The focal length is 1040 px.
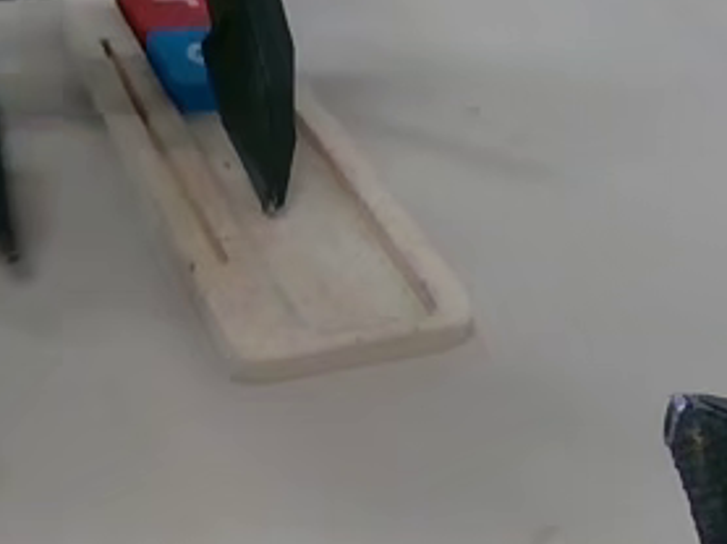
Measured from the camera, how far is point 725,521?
0.096 m

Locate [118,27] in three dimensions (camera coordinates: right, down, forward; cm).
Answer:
(-7.4, -7.4, 31.1)

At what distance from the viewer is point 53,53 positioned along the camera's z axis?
293 mm

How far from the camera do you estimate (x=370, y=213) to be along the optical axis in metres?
0.261

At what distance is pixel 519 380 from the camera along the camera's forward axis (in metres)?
0.227

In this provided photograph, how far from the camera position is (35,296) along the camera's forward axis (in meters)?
0.214

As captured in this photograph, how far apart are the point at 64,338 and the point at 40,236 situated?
1.31 inches

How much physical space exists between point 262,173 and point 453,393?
0.074 meters

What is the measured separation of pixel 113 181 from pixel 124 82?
0.048m

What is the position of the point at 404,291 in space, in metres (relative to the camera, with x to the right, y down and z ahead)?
(0.009, 0.005, 0.242)

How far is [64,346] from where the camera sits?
0.205m

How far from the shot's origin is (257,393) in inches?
8.15

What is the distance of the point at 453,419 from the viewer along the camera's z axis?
21.4cm

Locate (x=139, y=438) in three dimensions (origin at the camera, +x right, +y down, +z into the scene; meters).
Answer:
(-0.042, 0.032, 0.191)

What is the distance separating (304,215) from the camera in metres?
0.256

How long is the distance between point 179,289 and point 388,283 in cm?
4.9
